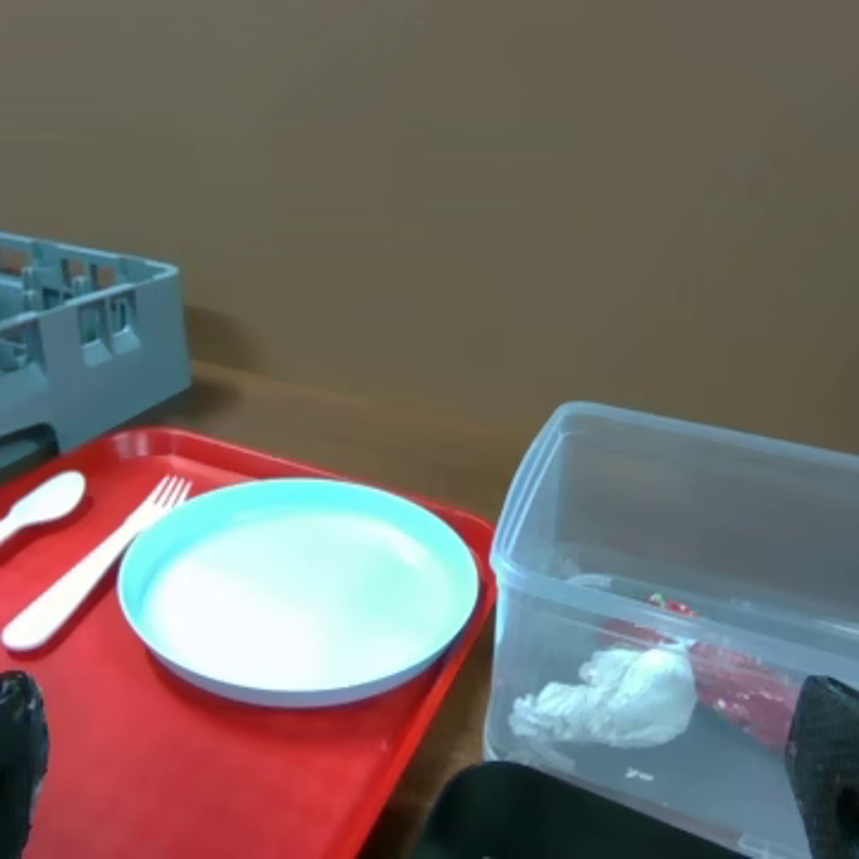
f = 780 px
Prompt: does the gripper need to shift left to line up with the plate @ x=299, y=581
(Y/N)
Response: Y.

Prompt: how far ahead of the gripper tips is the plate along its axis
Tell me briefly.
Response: Looks like 10.8 inches.

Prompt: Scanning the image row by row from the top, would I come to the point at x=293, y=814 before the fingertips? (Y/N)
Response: N.

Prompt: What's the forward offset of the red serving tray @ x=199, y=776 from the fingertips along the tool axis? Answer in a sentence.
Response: The red serving tray is 5.7 inches ahead.

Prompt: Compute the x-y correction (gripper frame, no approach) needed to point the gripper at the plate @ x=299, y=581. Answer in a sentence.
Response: Move the gripper 2.6 inches left and 7.1 inches down.

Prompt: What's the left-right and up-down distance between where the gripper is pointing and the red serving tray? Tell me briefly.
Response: 3.4 inches left and 7.1 inches down, roughly.

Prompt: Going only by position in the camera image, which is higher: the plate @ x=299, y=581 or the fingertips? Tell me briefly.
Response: The plate @ x=299, y=581 is higher in the camera image.

